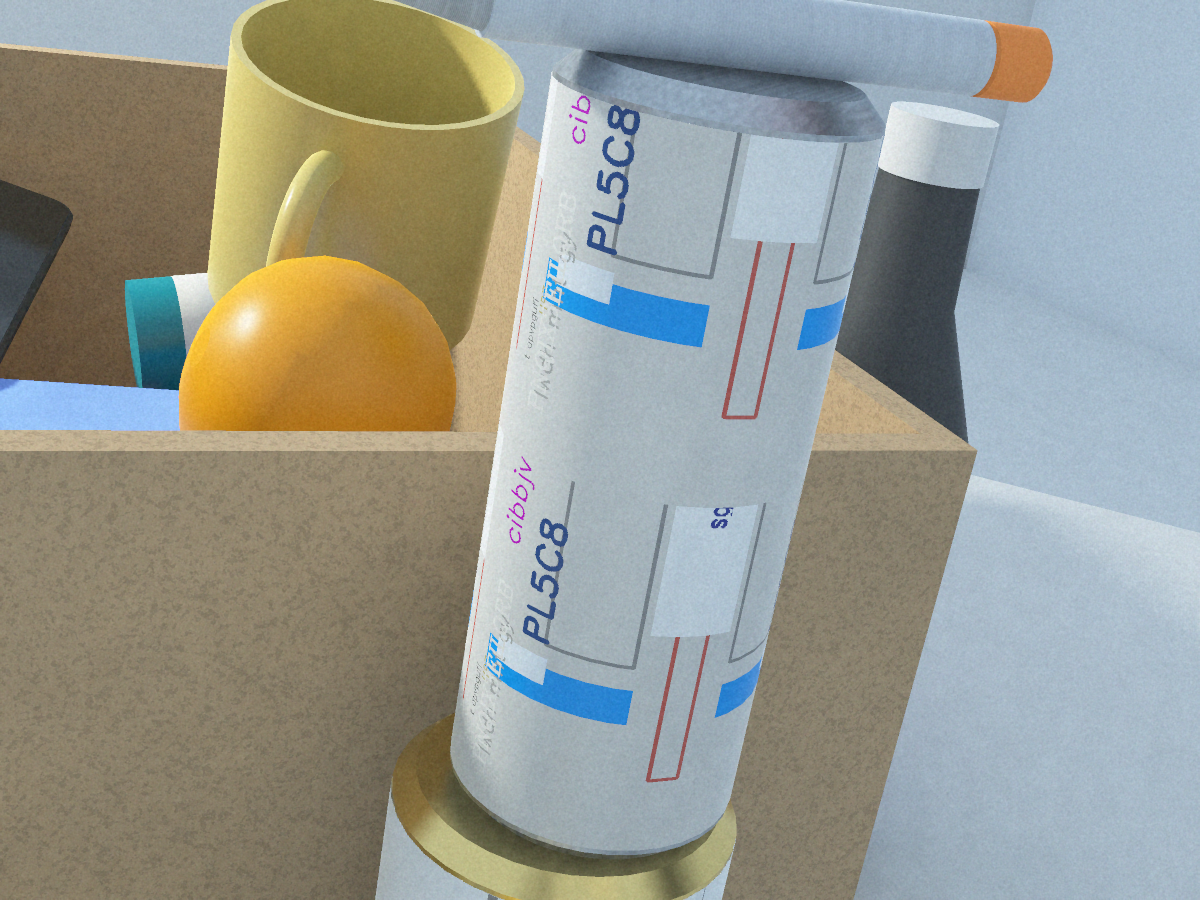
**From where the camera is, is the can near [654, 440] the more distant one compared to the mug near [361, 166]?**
No.

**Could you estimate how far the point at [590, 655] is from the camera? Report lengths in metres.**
Depth: 0.252 m.

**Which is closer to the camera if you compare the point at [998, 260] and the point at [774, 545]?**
That would be the point at [774, 545].

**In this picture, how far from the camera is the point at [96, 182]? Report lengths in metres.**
It's about 0.640 m away.

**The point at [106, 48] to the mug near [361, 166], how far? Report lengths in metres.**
2.540 m or so.

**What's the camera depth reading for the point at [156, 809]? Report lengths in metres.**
The camera is 0.314 m from the point at [156, 809].

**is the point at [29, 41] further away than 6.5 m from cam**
No.

